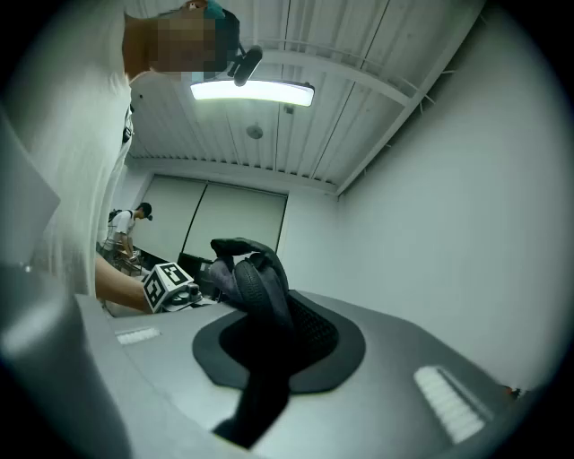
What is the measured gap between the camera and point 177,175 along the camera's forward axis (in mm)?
2901

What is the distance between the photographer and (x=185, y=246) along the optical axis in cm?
266.4

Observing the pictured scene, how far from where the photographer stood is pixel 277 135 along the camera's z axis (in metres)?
2.035

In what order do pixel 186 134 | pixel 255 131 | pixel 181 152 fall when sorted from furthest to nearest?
pixel 181 152
pixel 186 134
pixel 255 131

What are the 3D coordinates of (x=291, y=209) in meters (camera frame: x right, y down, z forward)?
(0.104, -0.373, 2.859)

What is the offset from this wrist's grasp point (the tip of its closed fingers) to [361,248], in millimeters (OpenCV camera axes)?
(1147, 278, 1766)

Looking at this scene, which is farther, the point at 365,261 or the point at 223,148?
the point at 223,148

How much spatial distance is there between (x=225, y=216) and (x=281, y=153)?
5.938ft

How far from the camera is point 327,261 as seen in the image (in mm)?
2613

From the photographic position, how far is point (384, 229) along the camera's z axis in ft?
4.909

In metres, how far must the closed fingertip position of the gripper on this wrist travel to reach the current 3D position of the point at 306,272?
2.602

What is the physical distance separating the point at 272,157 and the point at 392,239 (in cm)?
249.6

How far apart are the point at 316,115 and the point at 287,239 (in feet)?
7.158

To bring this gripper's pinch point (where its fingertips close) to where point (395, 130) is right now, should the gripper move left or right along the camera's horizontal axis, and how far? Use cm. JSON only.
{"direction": "right", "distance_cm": 138.4}

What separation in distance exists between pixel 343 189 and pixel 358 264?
1.591 m

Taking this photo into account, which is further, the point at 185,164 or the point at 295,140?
the point at 185,164

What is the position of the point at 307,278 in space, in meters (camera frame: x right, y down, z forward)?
(0.407, 0.999, 2.510)

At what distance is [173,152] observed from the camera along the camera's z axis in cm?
254.4

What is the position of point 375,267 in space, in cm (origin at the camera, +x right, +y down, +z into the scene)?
(112.8, 51.7, 149.6)

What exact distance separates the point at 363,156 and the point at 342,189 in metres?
0.892

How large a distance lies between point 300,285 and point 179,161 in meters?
4.157

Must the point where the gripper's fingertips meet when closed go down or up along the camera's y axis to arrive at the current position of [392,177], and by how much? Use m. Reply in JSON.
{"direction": "up", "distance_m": 0.693}

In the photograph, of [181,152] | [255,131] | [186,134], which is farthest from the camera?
[181,152]

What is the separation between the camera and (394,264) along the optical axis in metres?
1.219

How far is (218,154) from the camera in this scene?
2.624m

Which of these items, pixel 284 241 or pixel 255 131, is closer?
pixel 255 131

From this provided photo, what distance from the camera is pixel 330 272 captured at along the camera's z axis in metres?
2.556
